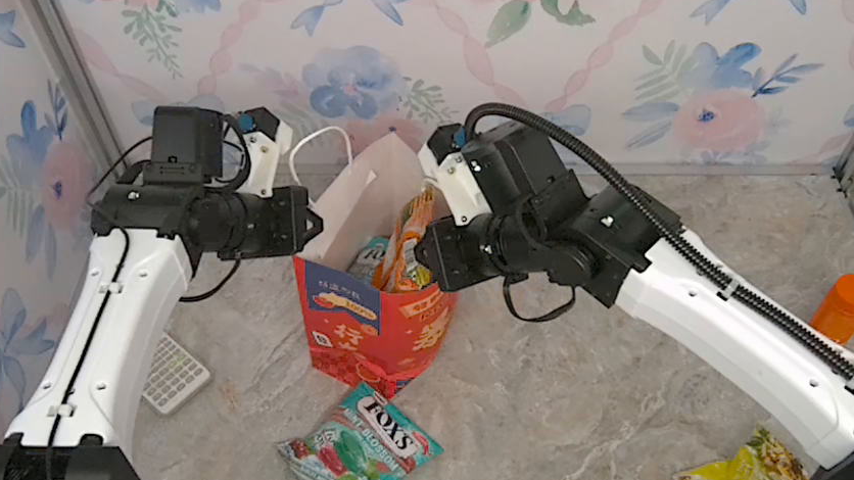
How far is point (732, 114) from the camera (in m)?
1.192
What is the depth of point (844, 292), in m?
0.959
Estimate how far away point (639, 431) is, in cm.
95.2
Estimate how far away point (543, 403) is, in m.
0.970
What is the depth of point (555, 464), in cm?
92.4
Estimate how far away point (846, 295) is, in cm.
95.4
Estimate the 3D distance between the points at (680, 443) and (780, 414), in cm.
45.3
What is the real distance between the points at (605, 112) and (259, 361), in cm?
64.1
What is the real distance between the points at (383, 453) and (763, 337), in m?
0.523
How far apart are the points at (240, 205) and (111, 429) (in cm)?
29.1
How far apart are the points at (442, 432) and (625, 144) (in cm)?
57.6
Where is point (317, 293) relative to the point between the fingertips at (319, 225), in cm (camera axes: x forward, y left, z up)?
-1.2, 0.0, -7.5
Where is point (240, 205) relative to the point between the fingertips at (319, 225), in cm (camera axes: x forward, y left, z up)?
-13.2, 5.2, 1.4
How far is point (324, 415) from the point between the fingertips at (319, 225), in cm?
26.4
